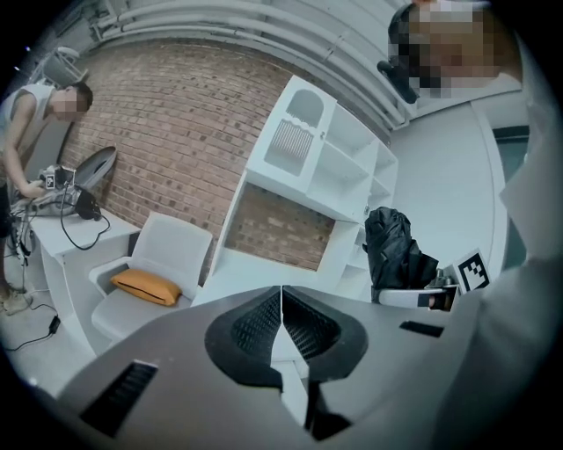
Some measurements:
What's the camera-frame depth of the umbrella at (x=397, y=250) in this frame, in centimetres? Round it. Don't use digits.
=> Sixteen centimetres.
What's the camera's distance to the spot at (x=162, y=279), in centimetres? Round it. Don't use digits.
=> Fifty-six centimetres.
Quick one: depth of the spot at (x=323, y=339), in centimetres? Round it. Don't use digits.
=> Six centimetres.
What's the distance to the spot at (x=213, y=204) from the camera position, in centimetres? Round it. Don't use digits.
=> Seventy-eight centimetres.
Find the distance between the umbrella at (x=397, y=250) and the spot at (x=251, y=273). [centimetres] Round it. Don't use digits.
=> Sixty-nine centimetres.
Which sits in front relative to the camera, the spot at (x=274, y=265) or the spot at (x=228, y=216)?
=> The spot at (x=228, y=216).
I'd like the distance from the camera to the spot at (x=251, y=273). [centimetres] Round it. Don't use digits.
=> Seventy-one centimetres.
